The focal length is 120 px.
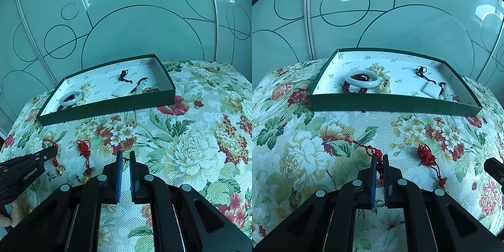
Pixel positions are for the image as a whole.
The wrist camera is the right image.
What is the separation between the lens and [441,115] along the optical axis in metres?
0.20

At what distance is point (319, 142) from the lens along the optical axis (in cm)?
14.6

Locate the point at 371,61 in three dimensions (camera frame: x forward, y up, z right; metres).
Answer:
(0.288, 0.174, -0.018)

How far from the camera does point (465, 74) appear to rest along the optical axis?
38.7 centimetres

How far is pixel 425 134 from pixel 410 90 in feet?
0.33

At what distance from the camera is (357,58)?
11.52 inches

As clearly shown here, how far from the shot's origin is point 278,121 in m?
0.16

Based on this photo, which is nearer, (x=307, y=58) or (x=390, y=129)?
(x=390, y=129)

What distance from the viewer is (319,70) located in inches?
10.03

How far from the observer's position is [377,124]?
0.17 meters

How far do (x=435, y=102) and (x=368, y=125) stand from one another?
110 millimetres

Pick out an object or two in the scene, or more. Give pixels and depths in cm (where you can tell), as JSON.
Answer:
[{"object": "red cord charm", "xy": [376, 155]}, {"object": "green tray", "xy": [394, 105], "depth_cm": 17.5}]

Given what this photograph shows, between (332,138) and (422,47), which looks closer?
(332,138)

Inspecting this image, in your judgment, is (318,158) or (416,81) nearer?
(318,158)

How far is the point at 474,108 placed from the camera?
18.1cm

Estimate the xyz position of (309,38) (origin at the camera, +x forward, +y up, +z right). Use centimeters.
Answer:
(26.3, 28.9, -22.7)

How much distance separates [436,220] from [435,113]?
18.0 cm
